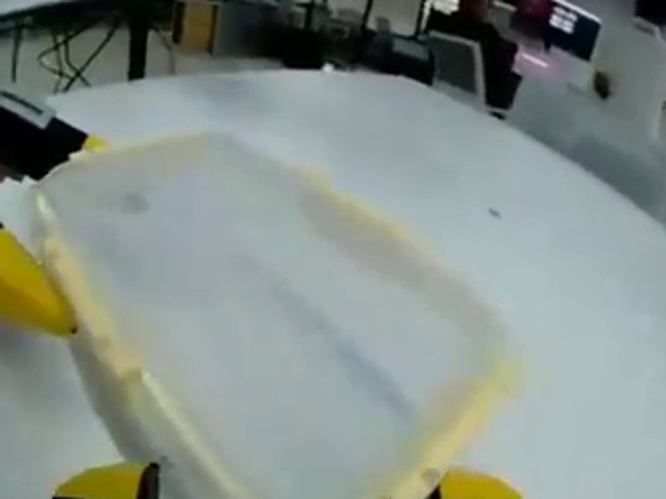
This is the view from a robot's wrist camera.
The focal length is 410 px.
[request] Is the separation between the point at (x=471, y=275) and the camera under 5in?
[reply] No.
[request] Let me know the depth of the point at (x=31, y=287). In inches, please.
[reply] About 4.4in.
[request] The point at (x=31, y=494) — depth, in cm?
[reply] About 9.8cm.
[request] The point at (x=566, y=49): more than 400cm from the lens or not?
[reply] No.
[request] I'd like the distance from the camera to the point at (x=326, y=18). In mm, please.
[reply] About 4630mm.
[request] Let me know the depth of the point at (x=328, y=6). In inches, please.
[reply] About 180.9in.
